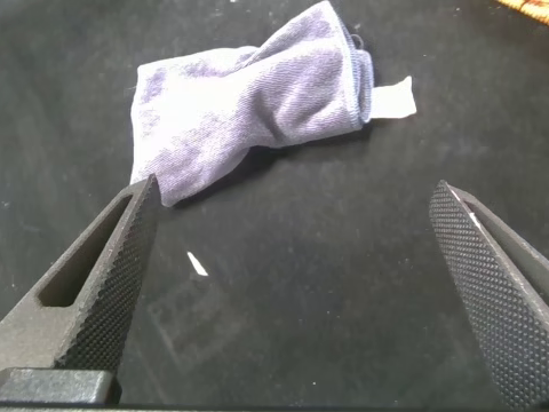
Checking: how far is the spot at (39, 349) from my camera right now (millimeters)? 68 mm.
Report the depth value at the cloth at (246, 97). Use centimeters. 23.2 cm.
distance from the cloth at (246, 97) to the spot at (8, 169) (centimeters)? 23.1 cm.
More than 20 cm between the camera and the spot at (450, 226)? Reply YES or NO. NO.
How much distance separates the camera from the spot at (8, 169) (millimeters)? 314 mm.
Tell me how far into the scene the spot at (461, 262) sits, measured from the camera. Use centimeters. 10.4 cm.
